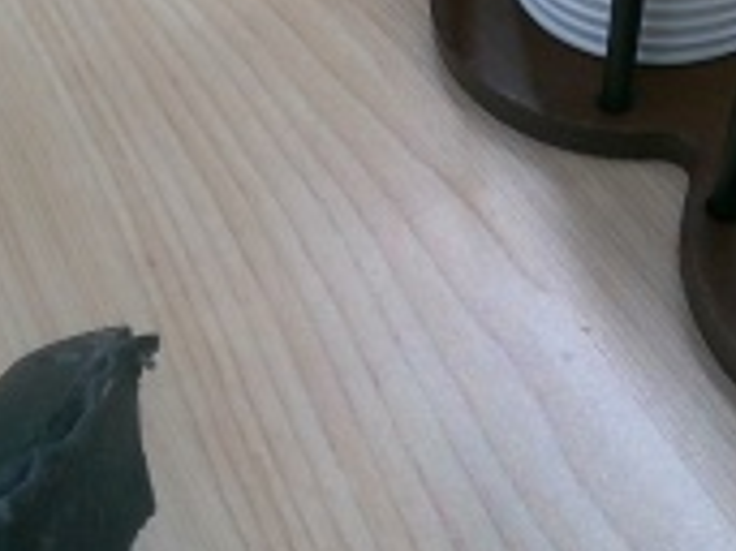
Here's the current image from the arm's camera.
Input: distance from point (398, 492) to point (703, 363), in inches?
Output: I'd say 2.7 in.
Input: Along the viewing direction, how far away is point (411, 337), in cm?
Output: The camera is 20.7 cm from point (411, 337).
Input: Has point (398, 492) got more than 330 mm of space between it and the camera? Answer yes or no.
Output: no
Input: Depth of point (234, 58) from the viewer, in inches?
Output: 10.4 in or so.
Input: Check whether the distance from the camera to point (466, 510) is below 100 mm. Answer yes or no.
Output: no
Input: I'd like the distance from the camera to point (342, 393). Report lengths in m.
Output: It's roughly 0.202 m from the lens.
